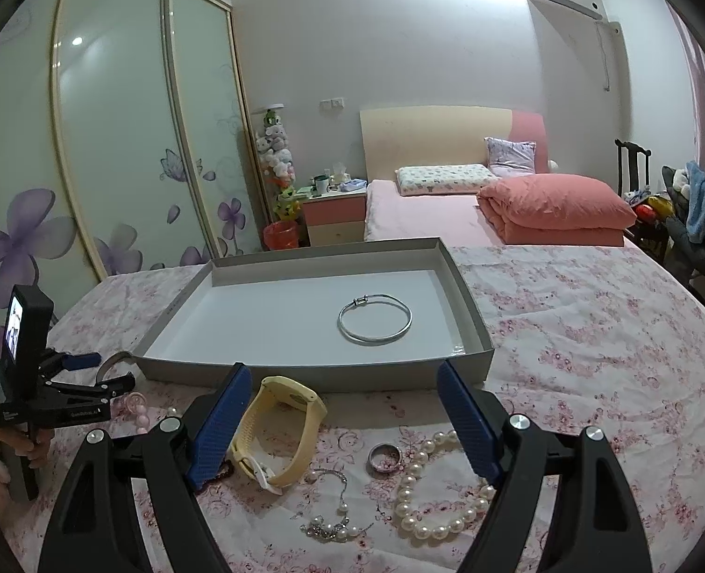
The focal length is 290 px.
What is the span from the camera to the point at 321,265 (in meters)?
0.374

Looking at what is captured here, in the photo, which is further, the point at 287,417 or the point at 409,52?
the point at 409,52

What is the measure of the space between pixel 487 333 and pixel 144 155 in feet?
4.843

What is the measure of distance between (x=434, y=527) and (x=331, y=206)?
1936 mm

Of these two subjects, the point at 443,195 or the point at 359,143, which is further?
the point at 359,143

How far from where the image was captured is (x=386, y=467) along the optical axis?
15.6cm

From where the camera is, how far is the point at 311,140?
2.003 m

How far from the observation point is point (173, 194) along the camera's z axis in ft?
4.013

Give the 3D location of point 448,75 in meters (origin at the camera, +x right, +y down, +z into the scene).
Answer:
(0.725, -1.560, 1.634)

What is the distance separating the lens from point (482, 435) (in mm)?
70

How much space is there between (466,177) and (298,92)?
1.378m

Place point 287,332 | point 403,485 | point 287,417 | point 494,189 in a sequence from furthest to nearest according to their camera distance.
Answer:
point 494,189, point 287,332, point 287,417, point 403,485

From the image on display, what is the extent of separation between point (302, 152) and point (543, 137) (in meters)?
1.936

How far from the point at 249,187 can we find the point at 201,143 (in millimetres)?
661

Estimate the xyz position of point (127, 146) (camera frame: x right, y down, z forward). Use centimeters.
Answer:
(-98.1, -62.3, 86.4)

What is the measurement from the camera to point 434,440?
16.3cm

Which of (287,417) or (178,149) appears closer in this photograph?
(287,417)

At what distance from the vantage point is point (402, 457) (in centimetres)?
16.1

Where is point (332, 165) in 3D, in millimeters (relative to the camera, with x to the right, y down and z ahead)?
(-147, -936, 2090)

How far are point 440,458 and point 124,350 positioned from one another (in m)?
0.372

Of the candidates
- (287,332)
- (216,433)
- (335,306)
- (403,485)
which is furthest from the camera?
(335,306)

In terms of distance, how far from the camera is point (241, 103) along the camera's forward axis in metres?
1.788

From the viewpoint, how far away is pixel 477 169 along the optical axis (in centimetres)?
174.5
